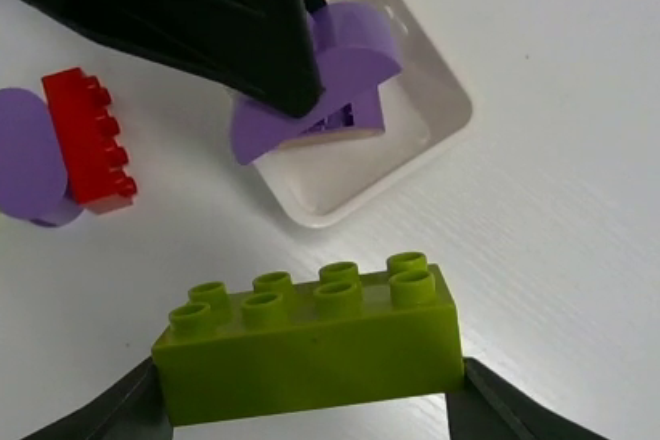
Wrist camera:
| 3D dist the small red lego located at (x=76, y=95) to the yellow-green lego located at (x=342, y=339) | 22.6 cm |
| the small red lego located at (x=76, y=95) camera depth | 29.3 cm |
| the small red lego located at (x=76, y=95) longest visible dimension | 6.8 cm |
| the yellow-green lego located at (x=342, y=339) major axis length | 6.2 cm |
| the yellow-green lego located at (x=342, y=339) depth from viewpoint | 12.6 cm |
